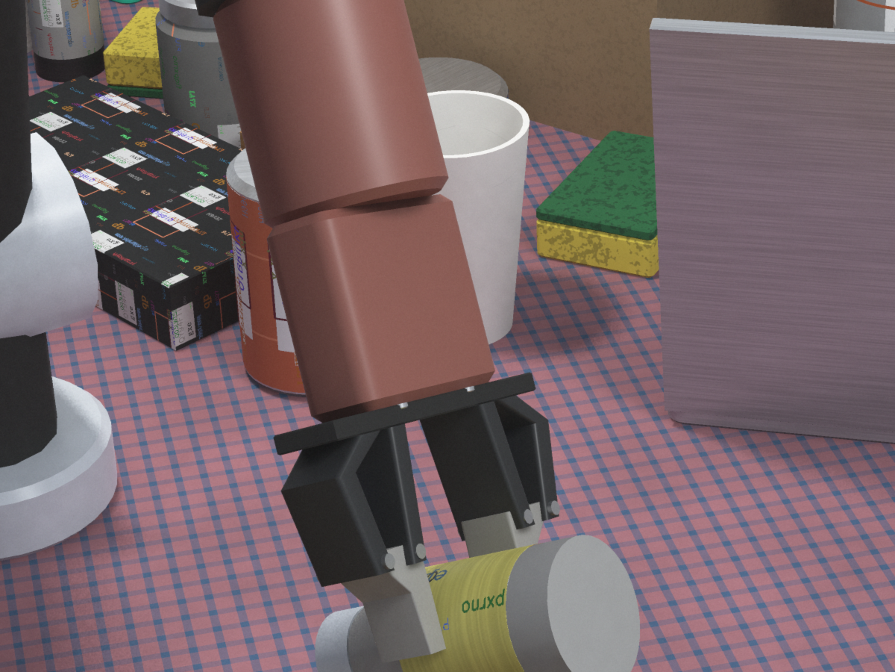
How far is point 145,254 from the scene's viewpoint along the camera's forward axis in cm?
133.1

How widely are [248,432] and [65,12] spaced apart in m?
0.42

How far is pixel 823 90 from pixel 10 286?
1.147ft

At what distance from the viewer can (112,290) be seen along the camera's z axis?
4.411ft

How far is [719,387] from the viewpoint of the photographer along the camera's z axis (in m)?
1.22

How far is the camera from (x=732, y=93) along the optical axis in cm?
111.4

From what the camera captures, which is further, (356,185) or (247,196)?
(247,196)

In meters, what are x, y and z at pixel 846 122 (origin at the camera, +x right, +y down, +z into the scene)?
(0.166, -0.089, 1.111)

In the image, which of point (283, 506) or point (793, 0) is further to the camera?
point (793, 0)

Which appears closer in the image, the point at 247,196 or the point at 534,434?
the point at 534,434

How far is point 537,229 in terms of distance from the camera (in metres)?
1.38

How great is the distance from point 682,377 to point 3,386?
12.15 inches

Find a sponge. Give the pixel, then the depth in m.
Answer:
[605, 210], 1.372 m

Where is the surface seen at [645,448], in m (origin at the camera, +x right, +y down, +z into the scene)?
(0.091, 0.052, 1.228)

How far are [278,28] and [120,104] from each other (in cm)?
71.8

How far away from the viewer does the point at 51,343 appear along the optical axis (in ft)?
4.37

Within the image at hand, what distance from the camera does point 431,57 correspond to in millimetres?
1558

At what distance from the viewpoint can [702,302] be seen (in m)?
1.19
